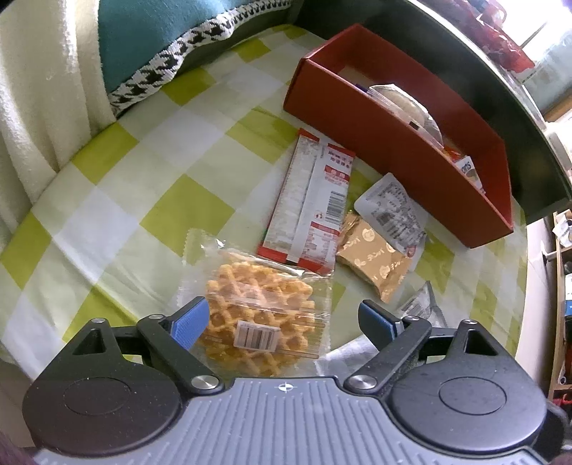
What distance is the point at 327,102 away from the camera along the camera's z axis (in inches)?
8.93

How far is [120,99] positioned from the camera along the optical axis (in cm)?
16.8

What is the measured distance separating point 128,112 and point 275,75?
0.572ft

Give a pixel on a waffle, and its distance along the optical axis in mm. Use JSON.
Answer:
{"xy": [257, 311], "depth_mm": 166}

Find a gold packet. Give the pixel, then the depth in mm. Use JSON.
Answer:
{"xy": [371, 258], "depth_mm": 225}

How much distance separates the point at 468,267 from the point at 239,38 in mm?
405

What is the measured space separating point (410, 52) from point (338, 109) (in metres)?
0.225

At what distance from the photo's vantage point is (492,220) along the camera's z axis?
226mm

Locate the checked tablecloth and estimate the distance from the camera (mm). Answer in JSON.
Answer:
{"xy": [142, 171], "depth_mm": 195}

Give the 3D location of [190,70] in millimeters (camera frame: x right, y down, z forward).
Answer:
(-104, -188, 234)

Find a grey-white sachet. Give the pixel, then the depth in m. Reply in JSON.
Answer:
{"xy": [393, 211], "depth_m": 0.241}

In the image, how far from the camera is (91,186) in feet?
0.577

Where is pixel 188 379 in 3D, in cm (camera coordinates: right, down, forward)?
(-2.6, 3.7, 6.2)

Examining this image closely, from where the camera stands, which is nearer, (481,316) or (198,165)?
(198,165)

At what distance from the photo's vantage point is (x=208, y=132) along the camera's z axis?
224 millimetres

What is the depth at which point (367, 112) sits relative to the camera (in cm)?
21.5

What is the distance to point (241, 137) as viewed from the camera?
23.3cm

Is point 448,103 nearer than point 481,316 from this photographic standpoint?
No

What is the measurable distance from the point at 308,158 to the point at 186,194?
11.3 cm

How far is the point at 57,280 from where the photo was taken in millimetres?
150

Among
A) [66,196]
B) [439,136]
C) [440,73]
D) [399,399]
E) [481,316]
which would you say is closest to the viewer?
[399,399]

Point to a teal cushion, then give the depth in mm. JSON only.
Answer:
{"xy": [161, 32], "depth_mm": 135}

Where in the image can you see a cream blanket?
[36,89]
